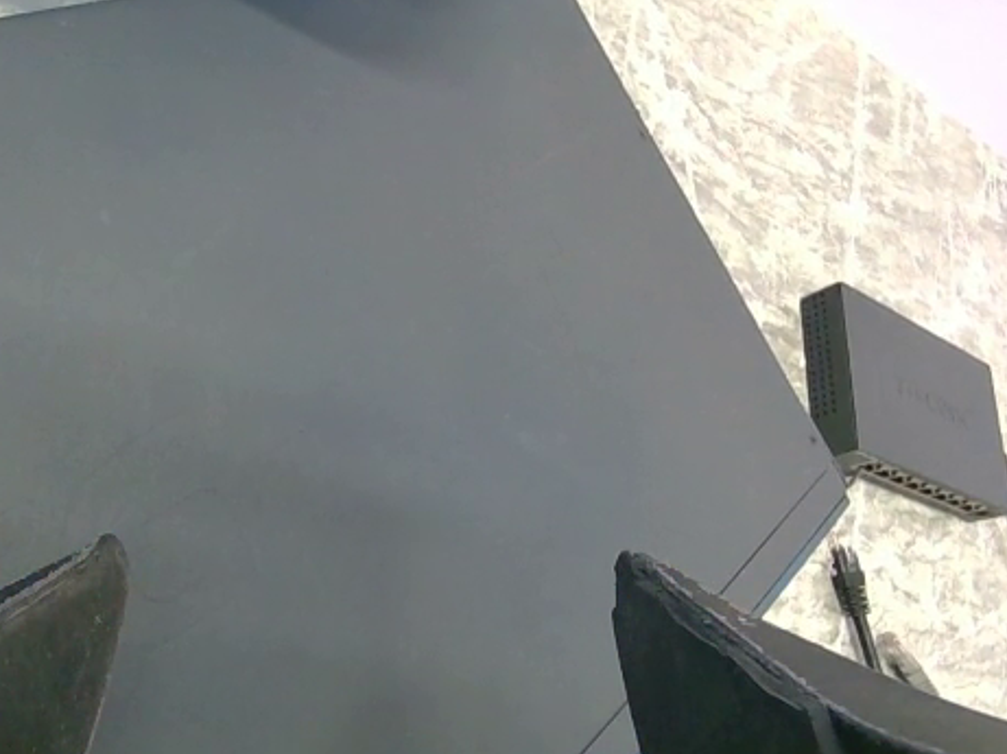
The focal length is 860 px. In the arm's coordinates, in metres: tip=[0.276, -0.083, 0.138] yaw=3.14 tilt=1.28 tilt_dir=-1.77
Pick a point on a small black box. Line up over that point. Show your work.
Small black box: at (901, 403)
Spot straight below the gripper: (200, 627)
Error right in the image ~ 0.386 m
Error up in the image ~ 0.158 m
Image right, in the arm's axes = (cos(yaw), sin(yaw)) = (cos(3.14), sin(3.14)) = (-1.000, 0.002)
Image up, in the arm's axes = (-sin(yaw), cos(yaw)) = (-0.002, -1.000)
Move = error right * image right + error up * image up = 0.386 * (-1.000, 0.002) + 0.158 * (-0.002, -1.000) = (-0.386, -0.157) m
New position = tip + move = (0.276, -0.083) + (-0.386, -0.157) = (-0.110, -0.240) m
Distance to move = sqrt((-0.386)**2 + (-0.157)**2) = 0.417 m
Lined up already (within 0.02 m)? 0.417 >= 0.02, so no
